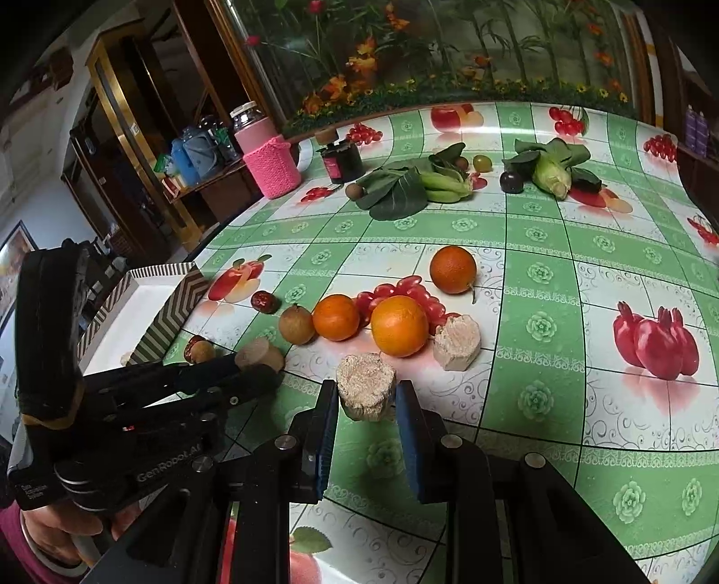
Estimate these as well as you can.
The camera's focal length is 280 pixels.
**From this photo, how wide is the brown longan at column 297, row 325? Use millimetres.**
approx. 26 millimeters

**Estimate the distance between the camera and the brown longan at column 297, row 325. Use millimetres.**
approx. 182 millimeters

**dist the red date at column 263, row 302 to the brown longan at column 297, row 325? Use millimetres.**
approx. 60 millimeters

